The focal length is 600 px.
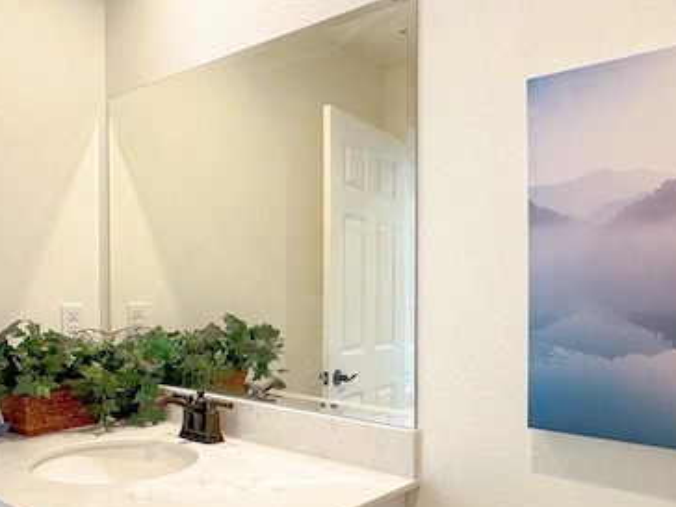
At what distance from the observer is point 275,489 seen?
1.22 meters

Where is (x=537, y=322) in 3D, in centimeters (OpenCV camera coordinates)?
(37, 13, 108)

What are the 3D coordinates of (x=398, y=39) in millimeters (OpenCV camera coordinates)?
(138, -466, 1356)

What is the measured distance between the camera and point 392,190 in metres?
1.35

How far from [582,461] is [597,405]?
0.12 m

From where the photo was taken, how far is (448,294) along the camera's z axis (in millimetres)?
1242

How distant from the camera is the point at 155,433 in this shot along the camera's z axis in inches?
66.7

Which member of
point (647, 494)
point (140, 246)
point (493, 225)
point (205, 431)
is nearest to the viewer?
point (647, 494)

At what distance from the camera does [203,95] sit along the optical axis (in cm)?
184

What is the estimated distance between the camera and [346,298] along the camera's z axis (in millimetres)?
1449

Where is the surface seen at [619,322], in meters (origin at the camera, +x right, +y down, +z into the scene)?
(0.48, 0.12, 0.98)

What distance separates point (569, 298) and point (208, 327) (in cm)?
109

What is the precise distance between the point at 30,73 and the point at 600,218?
1758 millimetres

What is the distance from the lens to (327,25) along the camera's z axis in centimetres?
149

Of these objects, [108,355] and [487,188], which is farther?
[108,355]

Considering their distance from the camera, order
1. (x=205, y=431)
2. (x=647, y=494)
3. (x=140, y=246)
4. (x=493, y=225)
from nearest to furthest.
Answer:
(x=647, y=494), (x=493, y=225), (x=205, y=431), (x=140, y=246)

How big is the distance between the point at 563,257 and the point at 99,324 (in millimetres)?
1596

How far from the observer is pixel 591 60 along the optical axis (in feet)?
3.52

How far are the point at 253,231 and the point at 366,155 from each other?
44 cm

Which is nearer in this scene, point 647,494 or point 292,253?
point 647,494

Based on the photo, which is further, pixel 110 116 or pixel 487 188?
pixel 110 116

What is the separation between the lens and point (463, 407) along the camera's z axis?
1209mm

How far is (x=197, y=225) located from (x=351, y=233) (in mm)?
609
